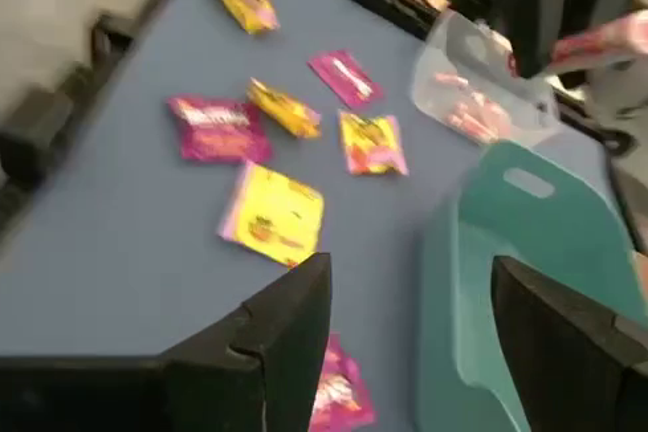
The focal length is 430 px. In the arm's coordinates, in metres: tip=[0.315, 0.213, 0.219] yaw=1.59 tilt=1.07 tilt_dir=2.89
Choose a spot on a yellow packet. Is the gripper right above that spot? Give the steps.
Yellow packet: at (273, 217)
Spot straight below the gripper: (235, 420)
Offset right in the picture ~ 0.001 m
Offset up in the picture ~ 0.151 m
Picture right, in the arm's axes = (cos(yaw), sin(yaw)) = (cos(1.59), sin(1.59)) = (-0.019, 1.000)
Picture up, in the arm's axes = (-sin(yaw), cos(yaw)) = (-1.000, -0.019)
Move = offset right * picture right + offset up * picture up = 0.001 * (-0.019, 1.000) + 0.151 * (-1.000, -0.019) = (-0.151, -0.002) m
Target = tip + move = (0.315, 0.213) + (-0.151, -0.002) = (0.164, 0.211) m
Length of the move = sqrt((-0.151)**2 + (-0.002)**2) = 0.151 m
Lined up (within 0.02 m)? 0.151 >= 0.02, so no
